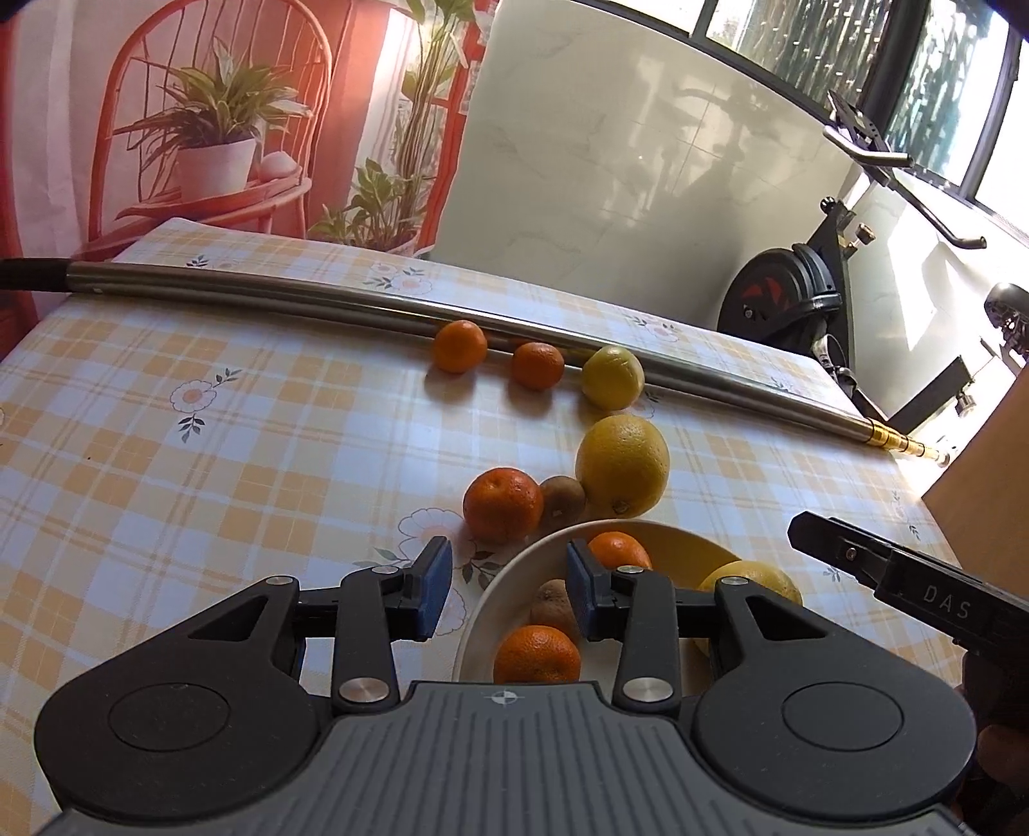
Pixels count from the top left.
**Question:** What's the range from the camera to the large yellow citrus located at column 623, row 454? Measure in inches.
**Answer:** 9.7 inches

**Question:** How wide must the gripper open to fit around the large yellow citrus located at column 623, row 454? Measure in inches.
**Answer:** 2.0 inches

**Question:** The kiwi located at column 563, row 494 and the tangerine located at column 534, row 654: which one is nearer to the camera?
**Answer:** the tangerine

